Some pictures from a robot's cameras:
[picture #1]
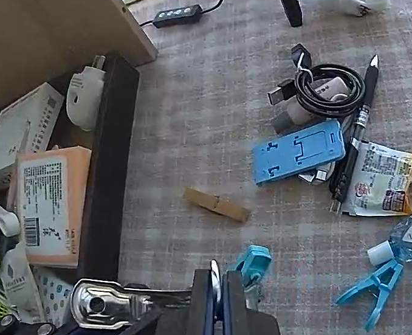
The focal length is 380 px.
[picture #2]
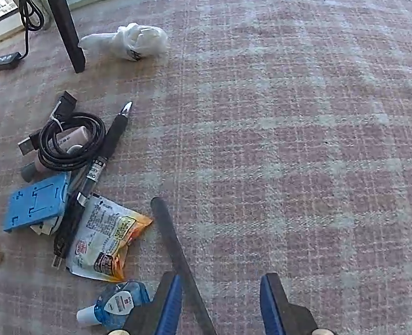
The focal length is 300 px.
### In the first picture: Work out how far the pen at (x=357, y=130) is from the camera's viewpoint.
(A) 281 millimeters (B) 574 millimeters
(A)

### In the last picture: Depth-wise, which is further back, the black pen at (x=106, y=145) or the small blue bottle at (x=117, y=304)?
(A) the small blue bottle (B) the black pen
(B)

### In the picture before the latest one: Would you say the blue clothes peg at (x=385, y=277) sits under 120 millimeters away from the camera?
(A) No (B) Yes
(A)

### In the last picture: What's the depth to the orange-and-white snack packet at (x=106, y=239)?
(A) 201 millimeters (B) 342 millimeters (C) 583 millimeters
(A)

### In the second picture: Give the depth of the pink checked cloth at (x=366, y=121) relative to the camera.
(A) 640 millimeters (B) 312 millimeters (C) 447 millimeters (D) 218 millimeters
(D)

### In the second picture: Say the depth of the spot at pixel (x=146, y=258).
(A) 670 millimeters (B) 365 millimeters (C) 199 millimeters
(C)

